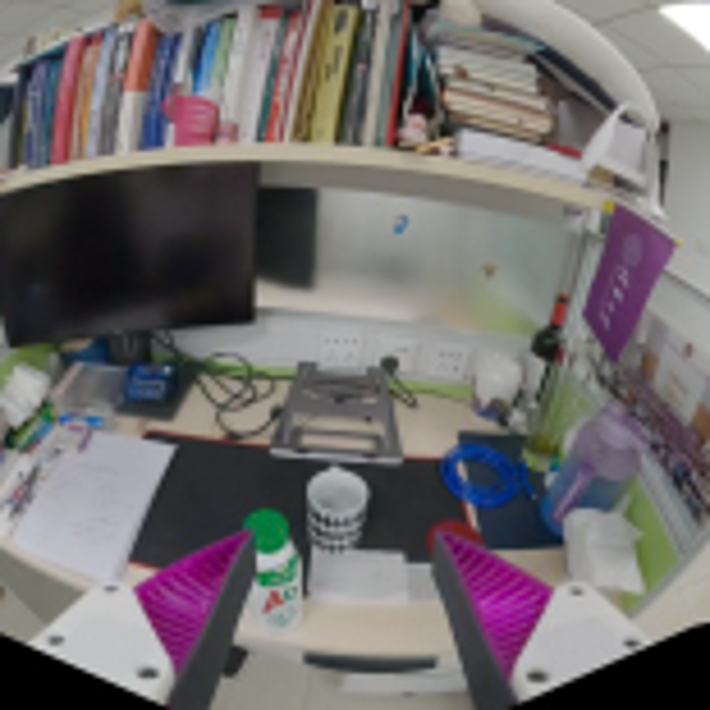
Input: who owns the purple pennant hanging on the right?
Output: Can't tell from the photo
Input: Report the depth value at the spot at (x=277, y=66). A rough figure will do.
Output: Approximately 45 centimetres.
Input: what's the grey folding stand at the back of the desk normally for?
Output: Propping up a laptop
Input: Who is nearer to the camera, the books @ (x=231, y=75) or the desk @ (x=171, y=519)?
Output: The books.
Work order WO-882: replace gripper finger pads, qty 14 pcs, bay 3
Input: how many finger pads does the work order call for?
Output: 14 pcs
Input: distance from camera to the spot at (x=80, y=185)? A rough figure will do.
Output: Approximately 54 centimetres.
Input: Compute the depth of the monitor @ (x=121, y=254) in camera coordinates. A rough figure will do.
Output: Approximately 63 centimetres.
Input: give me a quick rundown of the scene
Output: It's a cluttered office desk with a shelf full of books above it and a dark screen on the left. A patterned cup and a white bottle with a green cap sit near the front, with papers, cables and a coiled blue tube around them. Two gripper fingers with magenta ribbed pads reach in from the bottom.
